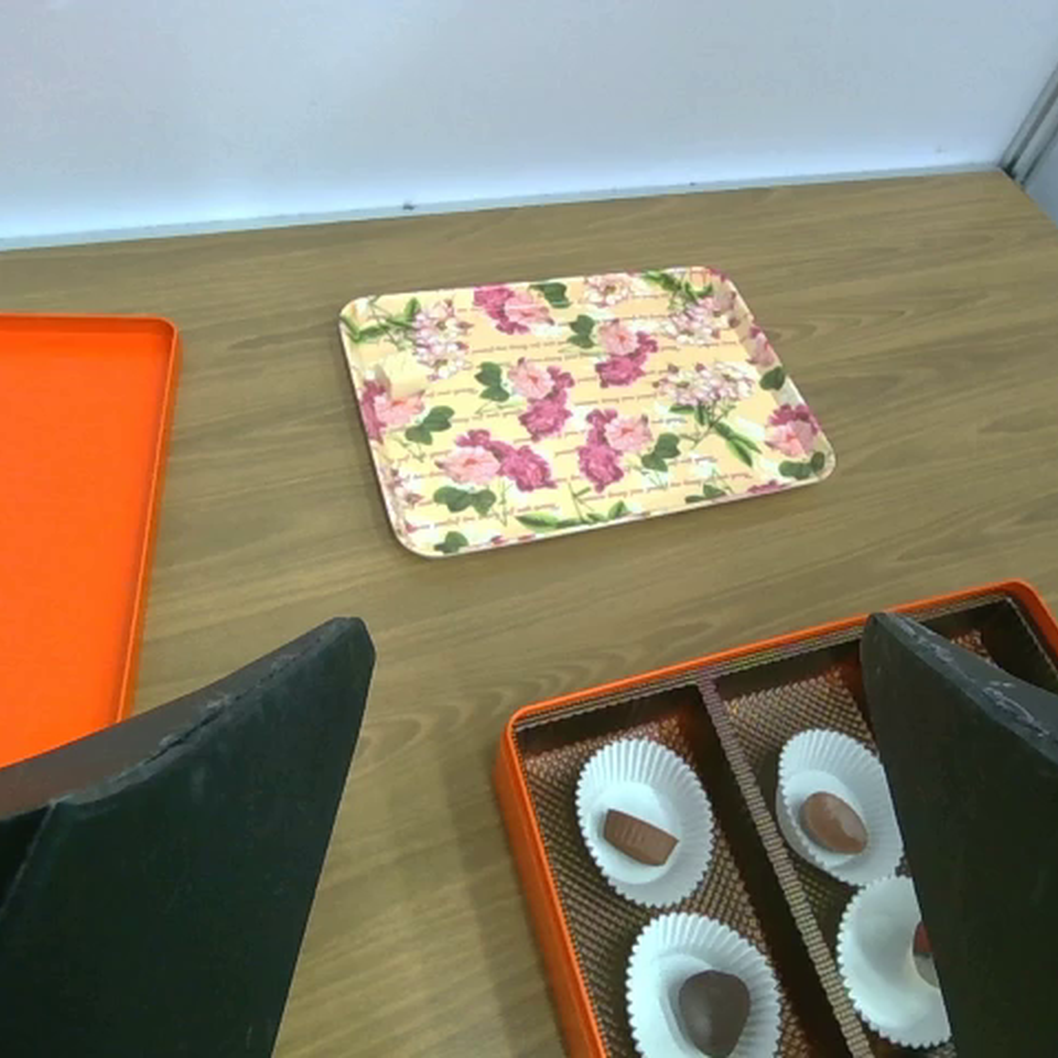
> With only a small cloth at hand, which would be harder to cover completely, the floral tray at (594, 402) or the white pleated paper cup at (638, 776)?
the floral tray
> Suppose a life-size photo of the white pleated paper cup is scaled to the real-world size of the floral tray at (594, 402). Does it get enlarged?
yes
